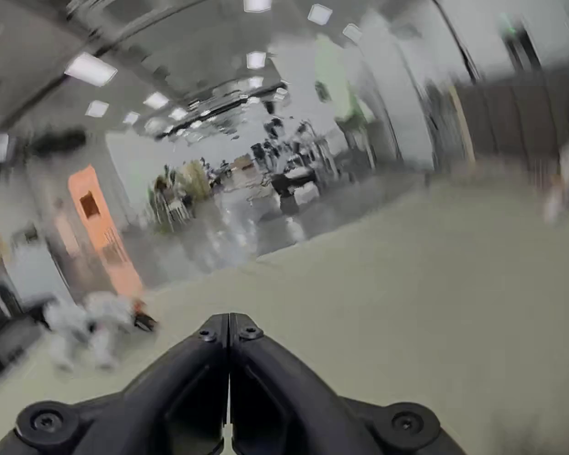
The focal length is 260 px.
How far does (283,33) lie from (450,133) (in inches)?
172.13

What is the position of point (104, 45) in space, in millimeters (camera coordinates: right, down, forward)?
(-2945, -3144, 2923)

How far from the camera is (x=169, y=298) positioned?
836mm

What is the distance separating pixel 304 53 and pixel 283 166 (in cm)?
333.8

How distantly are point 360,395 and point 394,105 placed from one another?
3.377m

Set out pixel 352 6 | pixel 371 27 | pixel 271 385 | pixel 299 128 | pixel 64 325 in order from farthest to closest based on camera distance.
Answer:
pixel 352 6 → pixel 299 128 → pixel 371 27 → pixel 64 325 → pixel 271 385

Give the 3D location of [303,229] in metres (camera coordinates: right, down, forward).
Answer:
(0.194, 0.019, 2.583)

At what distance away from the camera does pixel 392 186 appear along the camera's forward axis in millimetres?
2792

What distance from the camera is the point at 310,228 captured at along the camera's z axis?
254.5 cm

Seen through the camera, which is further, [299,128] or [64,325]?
[299,128]

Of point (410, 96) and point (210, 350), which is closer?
point (210, 350)

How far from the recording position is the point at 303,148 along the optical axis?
162.83 inches

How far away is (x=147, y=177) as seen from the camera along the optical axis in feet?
19.379

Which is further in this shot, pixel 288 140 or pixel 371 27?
pixel 288 140

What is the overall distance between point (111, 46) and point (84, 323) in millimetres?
4847

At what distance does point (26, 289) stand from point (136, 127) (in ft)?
18.060

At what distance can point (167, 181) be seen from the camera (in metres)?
6.065

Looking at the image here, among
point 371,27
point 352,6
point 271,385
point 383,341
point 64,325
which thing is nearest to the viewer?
point 271,385

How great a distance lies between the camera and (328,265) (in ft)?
2.483

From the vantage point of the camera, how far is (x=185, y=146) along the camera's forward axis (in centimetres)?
610.9

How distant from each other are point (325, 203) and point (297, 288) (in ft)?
8.371

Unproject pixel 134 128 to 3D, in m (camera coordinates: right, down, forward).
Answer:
(-3.821, -2.563, 5.573)

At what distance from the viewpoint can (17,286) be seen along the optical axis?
51.87 inches
